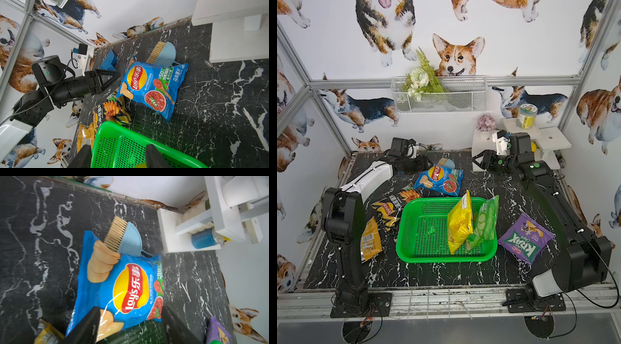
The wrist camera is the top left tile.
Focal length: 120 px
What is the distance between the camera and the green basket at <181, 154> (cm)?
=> It's about 25.0 centimeters away.
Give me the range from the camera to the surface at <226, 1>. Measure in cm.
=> 21.8 centimeters.
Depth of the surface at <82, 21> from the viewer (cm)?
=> 59.2 centimeters from the camera.
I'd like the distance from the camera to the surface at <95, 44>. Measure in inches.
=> Maybe 31.9 inches.
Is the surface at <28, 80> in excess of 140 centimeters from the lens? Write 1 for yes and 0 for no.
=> 0
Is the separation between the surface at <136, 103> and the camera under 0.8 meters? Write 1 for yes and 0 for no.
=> 1
